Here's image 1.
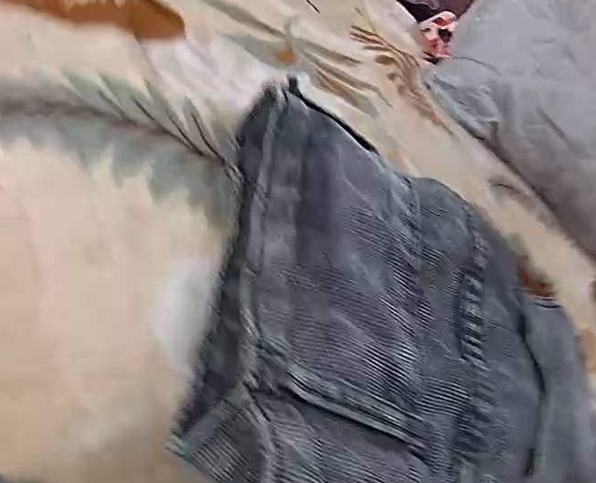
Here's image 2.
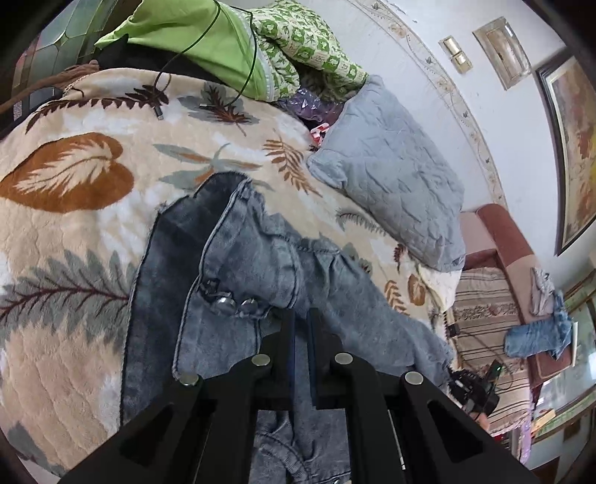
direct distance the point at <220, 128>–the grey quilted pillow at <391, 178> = 396 millimetres
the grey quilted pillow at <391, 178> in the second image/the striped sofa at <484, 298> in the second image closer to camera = the grey quilted pillow
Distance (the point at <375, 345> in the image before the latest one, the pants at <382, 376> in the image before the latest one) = 11 millimetres
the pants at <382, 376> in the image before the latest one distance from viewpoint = 170 millimetres
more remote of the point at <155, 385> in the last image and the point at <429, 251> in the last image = the point at <429, 251> in the last image
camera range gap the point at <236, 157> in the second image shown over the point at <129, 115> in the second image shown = 114 millimetres
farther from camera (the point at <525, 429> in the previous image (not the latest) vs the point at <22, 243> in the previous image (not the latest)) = the point at <525, 429> in the previous image (not the latest)
